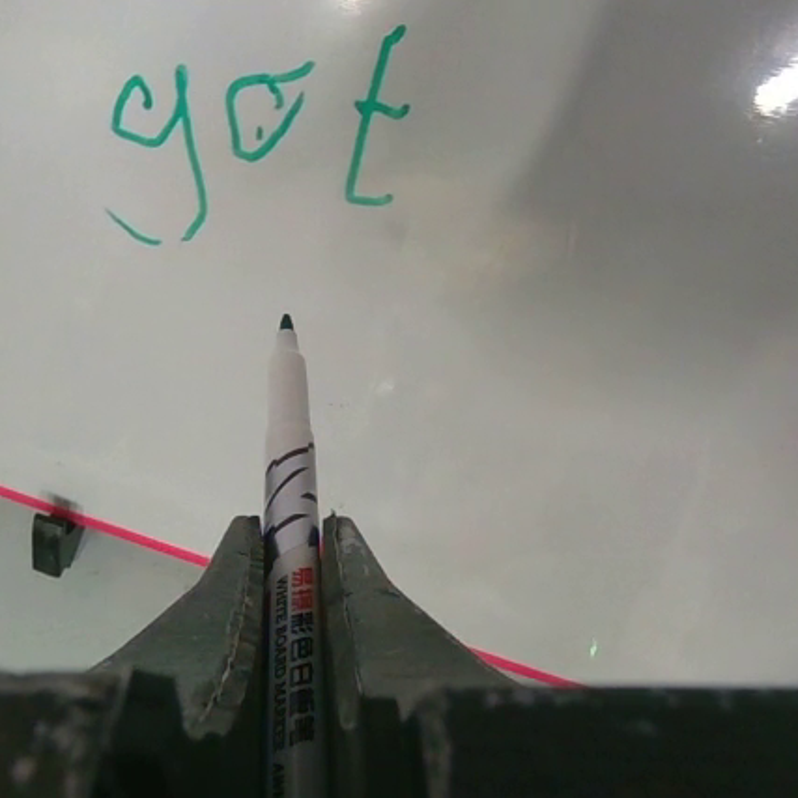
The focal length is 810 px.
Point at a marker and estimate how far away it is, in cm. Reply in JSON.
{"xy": [298, 776], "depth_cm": 9.3}
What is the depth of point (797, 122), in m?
0.186
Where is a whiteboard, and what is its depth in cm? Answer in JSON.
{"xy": [677, 288], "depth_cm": 21.5}
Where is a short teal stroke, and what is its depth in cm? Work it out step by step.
Pixel: (270, 83)
Edges: (264, 73), (280, 138)
Span in pixels = √((280 − 264)² + (138 − 73)²) = 67 px
Real span ≈ 1.7 cm
Depth = focal length × real span ÷ span in pixels = 810 × 1.7 ÷ 67 = 20.6 cm
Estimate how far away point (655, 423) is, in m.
0.239
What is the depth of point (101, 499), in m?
0.331
